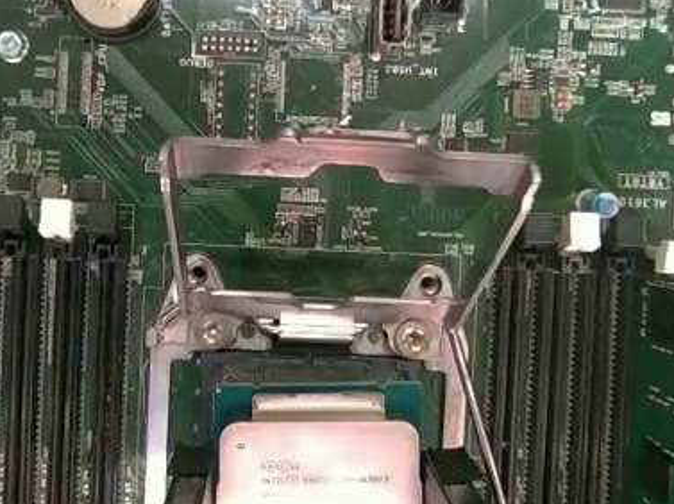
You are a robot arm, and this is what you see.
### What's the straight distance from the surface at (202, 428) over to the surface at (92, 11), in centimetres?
10.1 cm.

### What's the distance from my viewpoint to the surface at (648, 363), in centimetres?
17.0 cm.

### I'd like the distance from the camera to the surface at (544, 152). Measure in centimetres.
17.6 cm.

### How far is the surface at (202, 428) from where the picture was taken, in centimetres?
16.9 cm.

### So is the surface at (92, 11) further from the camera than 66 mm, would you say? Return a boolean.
True

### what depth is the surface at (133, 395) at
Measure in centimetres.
16.9 cm.

